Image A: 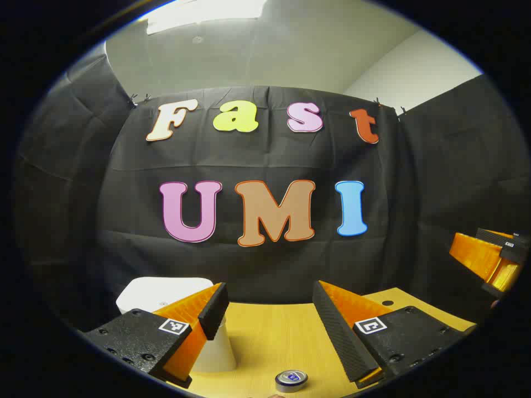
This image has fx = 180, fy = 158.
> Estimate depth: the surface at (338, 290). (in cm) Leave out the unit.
11.6
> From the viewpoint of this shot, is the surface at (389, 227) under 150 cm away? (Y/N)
Y
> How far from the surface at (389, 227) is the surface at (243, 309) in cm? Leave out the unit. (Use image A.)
76.1
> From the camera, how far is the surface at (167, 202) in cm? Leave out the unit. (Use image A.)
69.6
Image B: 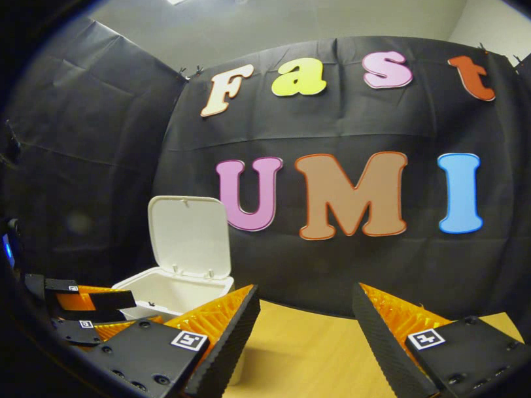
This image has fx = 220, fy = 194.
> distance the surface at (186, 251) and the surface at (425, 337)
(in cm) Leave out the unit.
41.1
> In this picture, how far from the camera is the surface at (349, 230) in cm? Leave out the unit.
60.8
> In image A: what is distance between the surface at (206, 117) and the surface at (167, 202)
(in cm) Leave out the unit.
51.4
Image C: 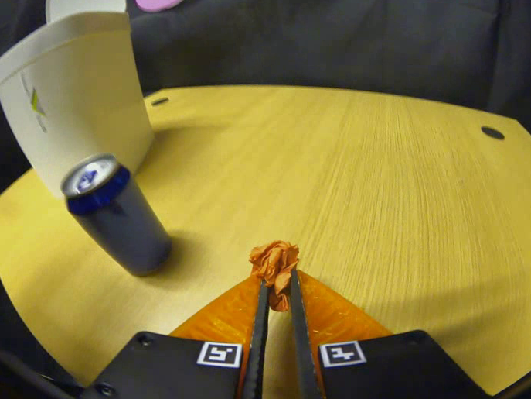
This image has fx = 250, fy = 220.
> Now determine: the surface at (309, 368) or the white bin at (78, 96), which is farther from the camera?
white bin at (78, 96)
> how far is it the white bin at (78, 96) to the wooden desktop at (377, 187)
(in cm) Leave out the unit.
37.1
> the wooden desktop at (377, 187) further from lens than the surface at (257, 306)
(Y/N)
Y
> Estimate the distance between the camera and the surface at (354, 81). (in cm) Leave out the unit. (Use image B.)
64.5
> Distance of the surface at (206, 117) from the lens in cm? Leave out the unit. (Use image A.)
77.5
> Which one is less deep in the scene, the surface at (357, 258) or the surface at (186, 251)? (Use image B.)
surface at (186, 251)
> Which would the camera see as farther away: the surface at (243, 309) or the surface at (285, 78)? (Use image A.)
surface at (285, 78)
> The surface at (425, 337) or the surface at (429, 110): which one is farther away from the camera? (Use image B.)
surface at (429, 110)
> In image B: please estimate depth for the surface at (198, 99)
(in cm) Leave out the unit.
102.7
